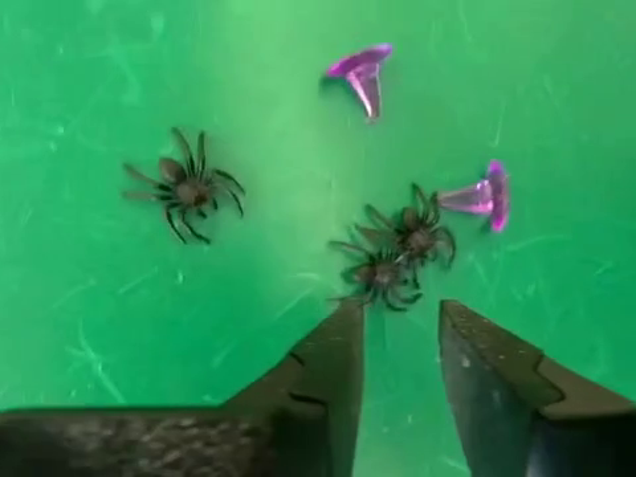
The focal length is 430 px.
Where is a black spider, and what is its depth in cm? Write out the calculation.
Location: (379, 272)
Endpoints: (370, 302), (380, 251)
Apparent span = √((380 − 370)² + (302 − 251)²) = 52 px
True span ≈ 1.7 cm
Distance = focal length × true span ÷ apparent span = 430 × 1.7 ÷ 52 = 14.1 cm
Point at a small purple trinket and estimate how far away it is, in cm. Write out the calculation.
Location: (482, 199)
Endpoints: (471, 186), (499, 231)
Apparent span = √((499 − 471)² + (231 − 186)²) = 53 px
True span ≈ 1.9 cm
Distance = focal length × true span ÷ apparent span = 430 × 1.9 ÷ 53 = 15.4 cm
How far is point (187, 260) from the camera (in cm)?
12.5
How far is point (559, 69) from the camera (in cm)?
16.7
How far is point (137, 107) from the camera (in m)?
0.12
